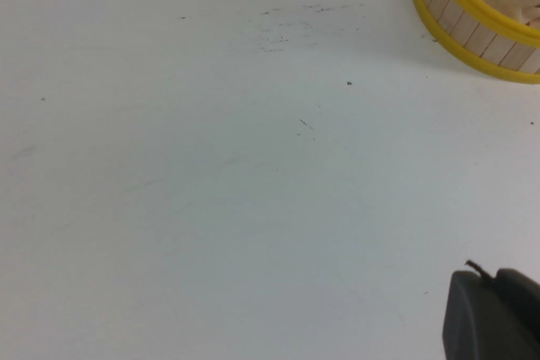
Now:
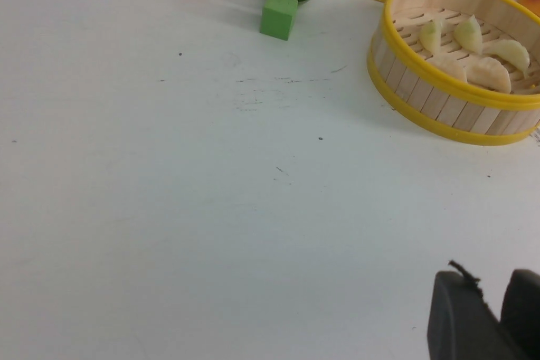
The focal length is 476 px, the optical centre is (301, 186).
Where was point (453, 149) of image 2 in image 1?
[496, 89]
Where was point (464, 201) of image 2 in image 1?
[498, 155]
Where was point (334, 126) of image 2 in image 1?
[366, 67]
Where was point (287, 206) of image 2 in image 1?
[309, 164]
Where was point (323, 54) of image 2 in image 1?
out of view
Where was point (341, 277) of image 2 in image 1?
[358, 241]
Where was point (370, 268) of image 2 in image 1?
[388, 231]
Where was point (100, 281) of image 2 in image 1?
[132, 245]
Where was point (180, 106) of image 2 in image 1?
[203, 50]
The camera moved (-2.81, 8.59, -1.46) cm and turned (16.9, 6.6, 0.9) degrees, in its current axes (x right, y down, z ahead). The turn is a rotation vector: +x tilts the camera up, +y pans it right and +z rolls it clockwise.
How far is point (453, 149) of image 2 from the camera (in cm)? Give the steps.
Match in image 1: (496, 89)
Lens distortion: small
Corrected for the turn = (496, 89) rotated by (-16.9, -6.6, -0.9) degrees = (431, 229)
Parallax in y = 229 - 149 = 80 px
Pixels from centre = 229 - 186 = 43 px
Depth = (focal length * move down - pixels from centre * move ahead) / parallax = (476 * 8.59 - 43 * (-1.46)) / 80 = (4088.84 - (-62.78)) / 80 = 4151.62 / 80 = 51.9 cm
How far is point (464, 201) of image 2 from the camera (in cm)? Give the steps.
Match in image 1: (498, 155)
Lens distortion: small
Corrected for the turn = (498, 155) rotated by (-16.9, -6.6, -0.9) degrees = (440, 293)
Parallax in y = 293 - 201 = 92 px
Pixels from centre = 293 - 186 = 107 px
Depth = (focal length * move down - pixels from centre * move ahead) / parallax = (476 * 8.59 - 107 * (-1.46)) / 92 = (4088.84 - (-156.22)) / 92 = 4245.06 / 92 = 46.1 cm
